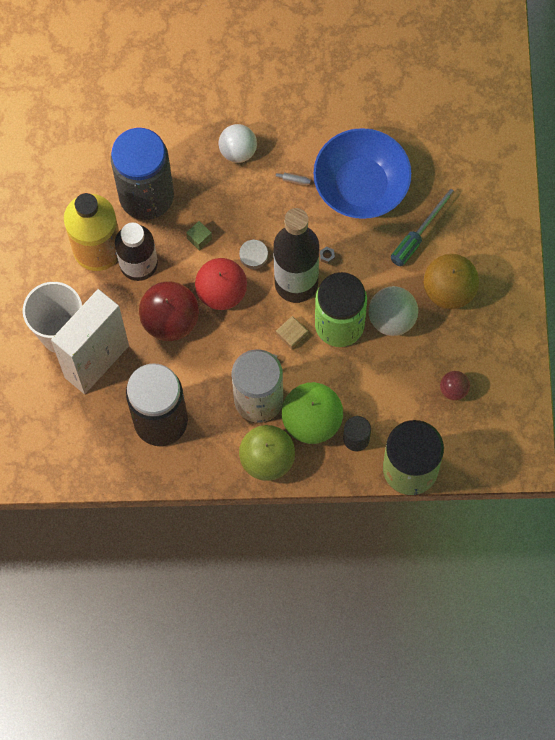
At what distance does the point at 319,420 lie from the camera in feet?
8.560

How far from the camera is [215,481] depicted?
2658mm

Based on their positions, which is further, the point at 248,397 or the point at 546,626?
the point at 546,626

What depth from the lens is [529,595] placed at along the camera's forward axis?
324.3 cm

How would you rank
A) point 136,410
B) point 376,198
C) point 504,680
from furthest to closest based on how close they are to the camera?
point 504,680, point 376,198, point 136,410

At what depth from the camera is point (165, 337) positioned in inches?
105.22

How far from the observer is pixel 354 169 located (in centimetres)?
278.8

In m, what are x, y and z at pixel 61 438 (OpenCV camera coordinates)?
(-0.289, 0.091, 2.678)

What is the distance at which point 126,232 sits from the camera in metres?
2.647

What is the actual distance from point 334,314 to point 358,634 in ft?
2.640

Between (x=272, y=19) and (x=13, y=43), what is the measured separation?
371mm

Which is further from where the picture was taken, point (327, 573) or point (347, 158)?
point (327, 573)

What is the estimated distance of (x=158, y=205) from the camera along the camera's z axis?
273.2cm

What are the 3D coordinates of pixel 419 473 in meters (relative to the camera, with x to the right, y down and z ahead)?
(0.181, 0.132, 2.547)

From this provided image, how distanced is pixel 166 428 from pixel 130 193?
32.9 cm

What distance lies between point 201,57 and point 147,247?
1.114ft

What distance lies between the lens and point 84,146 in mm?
2807
